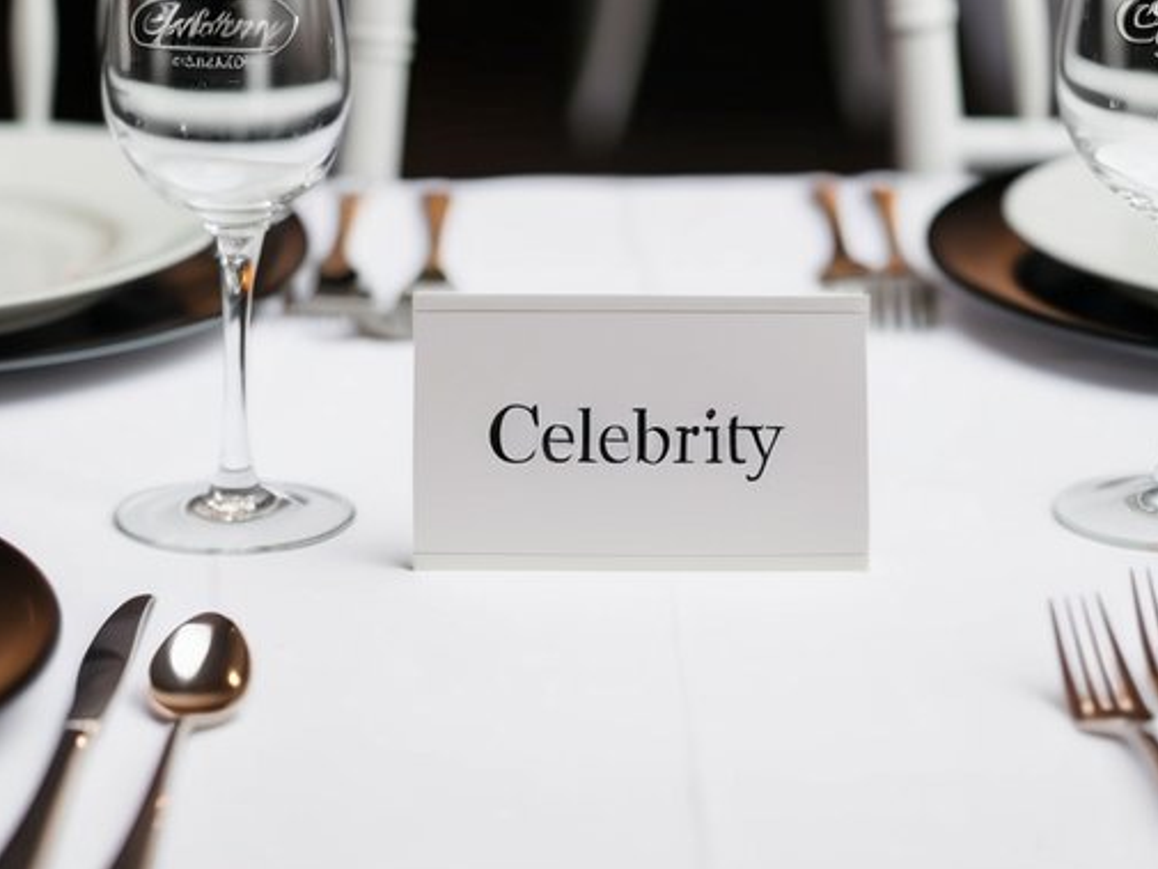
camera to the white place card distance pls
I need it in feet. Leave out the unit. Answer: 4.8
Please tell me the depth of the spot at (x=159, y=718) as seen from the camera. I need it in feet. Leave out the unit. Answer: 4.4
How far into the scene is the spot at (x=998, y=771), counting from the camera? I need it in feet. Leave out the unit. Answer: 4.3
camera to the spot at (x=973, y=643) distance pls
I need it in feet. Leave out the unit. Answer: 4.6
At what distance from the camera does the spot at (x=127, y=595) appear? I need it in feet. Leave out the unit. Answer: 4.7
